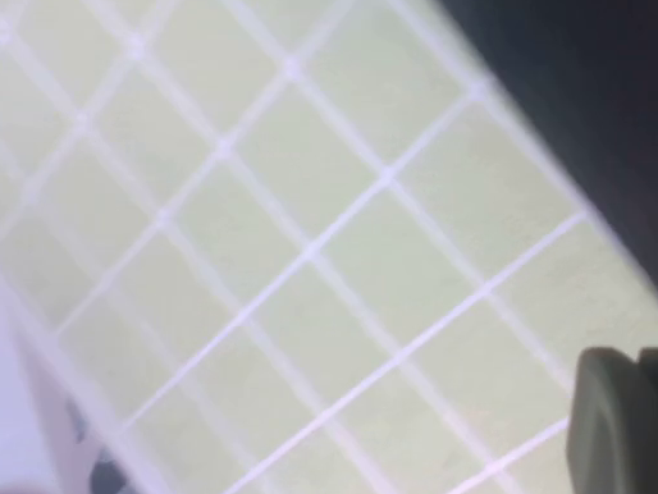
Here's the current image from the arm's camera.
Pixel (438, 140) sits 241 mm from the camera.
The image puts pixel (183, 355) at a depth of 304 mm.
Pixel (252, 154) lies at a distance from pixel (183, 355) of about 87 mm.
The segment joining pixel (616, 393) and pixel (429, 397) has a length of 167 mm.
